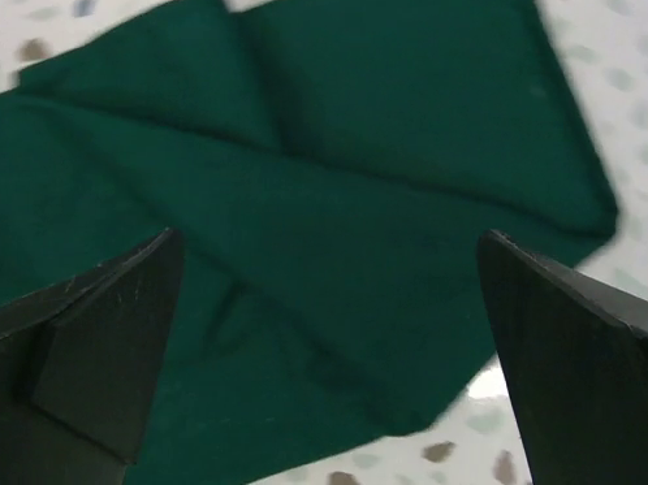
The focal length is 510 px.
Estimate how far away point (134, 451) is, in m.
0.113
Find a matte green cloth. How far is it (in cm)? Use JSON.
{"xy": [331, 137], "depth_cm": 32.5}
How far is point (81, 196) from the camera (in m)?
0.329
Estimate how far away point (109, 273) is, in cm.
10.6
